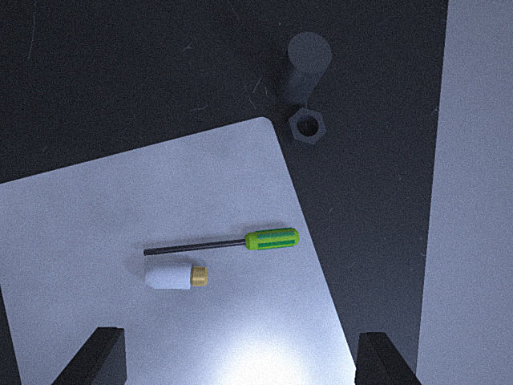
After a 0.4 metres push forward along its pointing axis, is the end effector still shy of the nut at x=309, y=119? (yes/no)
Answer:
no
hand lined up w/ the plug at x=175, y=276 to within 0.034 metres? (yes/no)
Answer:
no
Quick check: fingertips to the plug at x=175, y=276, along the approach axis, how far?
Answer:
159 millimetres
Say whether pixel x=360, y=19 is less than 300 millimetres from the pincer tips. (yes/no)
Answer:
no
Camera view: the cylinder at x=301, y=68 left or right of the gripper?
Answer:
right
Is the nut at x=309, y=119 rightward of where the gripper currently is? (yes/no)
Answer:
yes
